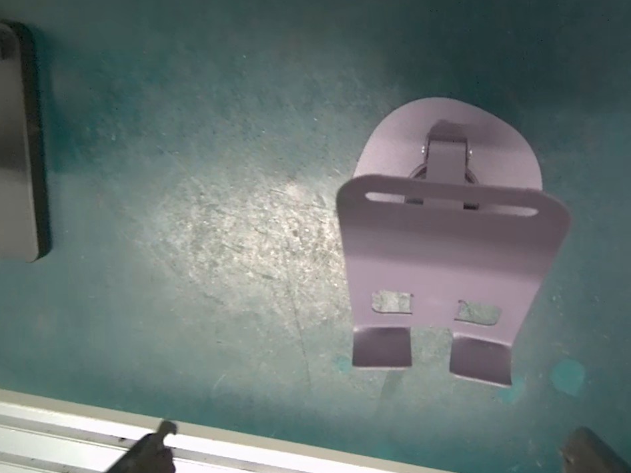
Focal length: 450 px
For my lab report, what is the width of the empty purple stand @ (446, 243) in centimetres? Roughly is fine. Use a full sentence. The span of the empty purple stand @ (446, 243) from edge to edge is 6 cm.
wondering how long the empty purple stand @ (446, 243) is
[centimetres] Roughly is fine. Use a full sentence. In real life, the empty purple stand @ (446, 243) is about 10 cm long.
